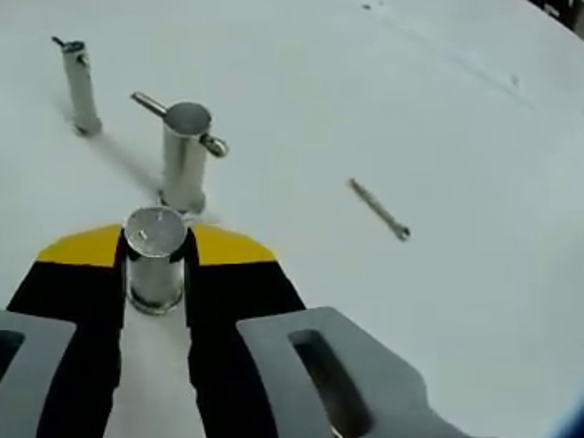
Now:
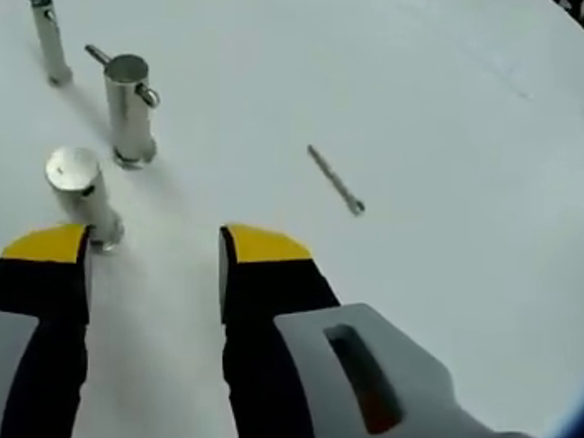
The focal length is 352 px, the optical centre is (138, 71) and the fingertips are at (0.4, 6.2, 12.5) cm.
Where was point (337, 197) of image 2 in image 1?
[381, 226]
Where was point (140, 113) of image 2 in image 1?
[197, 165]
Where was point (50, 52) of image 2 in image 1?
[80, 100]
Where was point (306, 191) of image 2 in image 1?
[352, 224]
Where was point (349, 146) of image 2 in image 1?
[382, 173]
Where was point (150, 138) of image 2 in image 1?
[200, 189]
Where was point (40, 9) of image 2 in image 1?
[72, 54]
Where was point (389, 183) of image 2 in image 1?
[426, 205]
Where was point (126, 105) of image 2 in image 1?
[185, 157]
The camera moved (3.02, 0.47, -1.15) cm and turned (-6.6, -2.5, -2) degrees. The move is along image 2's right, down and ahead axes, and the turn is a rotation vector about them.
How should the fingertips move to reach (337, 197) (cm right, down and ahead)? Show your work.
In image 1: (381, 226)
Lens distortion: too large to triangulate
Depth ≈ 16.3 cm
Right of the camera ≈ 11.0 cm
Down from the camera ≈ 7.0 cm
From the fingertips = (right, down, depth) − fingertips = (11.0, 7.0, 16.3) − (0.4, 6.2, 12.5) = (10.6, 0.8, 3.8) cm
Between the fingers? no
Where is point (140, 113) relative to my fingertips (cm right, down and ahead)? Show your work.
In image 1: (197, 165)
Lens distortion: small
Without the rotation = (197, 165) rotated by (6.6, 2.5, 2) degrees = (209, 125)
Parallax in x = 209 − 140 = 69 px
Pixels from centre = 209 − 138 = 71 px
Depth = (focal length × move right − pixels from centre × move ahead) ÷ parallax = (352 × 3.02 − 71 × (-1.15)) ÷ 69 = (1063.04 − (-81.65)) ÷ 69 = 1144.69 ÷ 69 = 16.6 cm
Right of the camera = (x − centre x) × depth ÷ focal length = (140 − 138) × 16.6 ÷ 352 = 0.1 cm
Down from the camera = (y − centre y) × depth ÷ focal length = (113 − 71) × 16.6 ÷ 352 = 2.0 cm
From the fingertips = (right, down, depth) − fingertips = (0.1, 2.0, 16.6) − (0.4, 6.2, 12.5) = (-0.3, -4.2, 4.1) cm
Between the fingers? no
